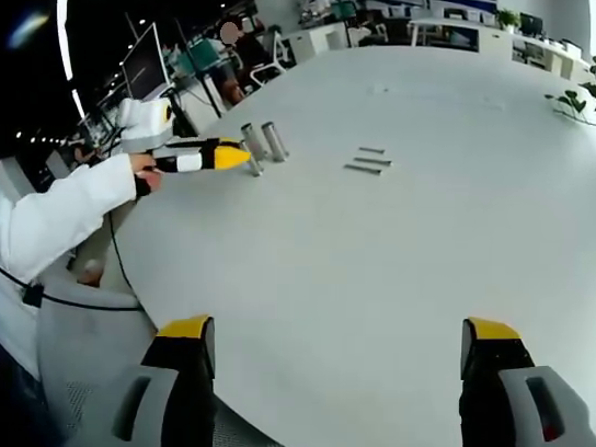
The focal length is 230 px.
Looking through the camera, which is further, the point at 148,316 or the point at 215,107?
the point at 215,107

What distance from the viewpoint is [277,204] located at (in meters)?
0.30

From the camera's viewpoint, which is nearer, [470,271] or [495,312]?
[495,312]

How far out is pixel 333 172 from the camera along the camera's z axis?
0.981ft

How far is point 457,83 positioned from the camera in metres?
0.37

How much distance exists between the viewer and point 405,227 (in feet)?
0.70

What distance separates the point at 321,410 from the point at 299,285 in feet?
0.39

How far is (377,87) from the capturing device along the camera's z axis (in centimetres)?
44.7

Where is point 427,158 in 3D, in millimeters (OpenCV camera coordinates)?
(167, -85, 259)

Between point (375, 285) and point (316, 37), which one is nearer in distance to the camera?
point (375, 285)

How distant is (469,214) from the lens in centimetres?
19.2

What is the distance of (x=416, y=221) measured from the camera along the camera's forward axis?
0.693ft

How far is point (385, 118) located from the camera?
1.137ft

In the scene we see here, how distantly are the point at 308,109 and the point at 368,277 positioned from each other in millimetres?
401

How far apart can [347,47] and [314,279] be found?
14.646 ft

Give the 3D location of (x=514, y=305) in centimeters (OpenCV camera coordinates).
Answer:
(18.0, 7.2, 12.3)

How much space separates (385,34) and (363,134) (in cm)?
486.8

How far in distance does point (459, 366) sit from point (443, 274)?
8.4cm

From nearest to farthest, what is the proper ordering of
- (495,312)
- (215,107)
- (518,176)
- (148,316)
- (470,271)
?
(495,312), (470,271), (518,176), (148,316), (215,107)

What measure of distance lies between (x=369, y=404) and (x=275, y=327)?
0.11m

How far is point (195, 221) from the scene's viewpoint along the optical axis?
340 mm

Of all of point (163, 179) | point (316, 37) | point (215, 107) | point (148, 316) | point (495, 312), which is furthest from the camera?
point (316, 37)

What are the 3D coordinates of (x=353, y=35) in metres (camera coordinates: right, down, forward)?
(0.895, -3.483, 3.164)
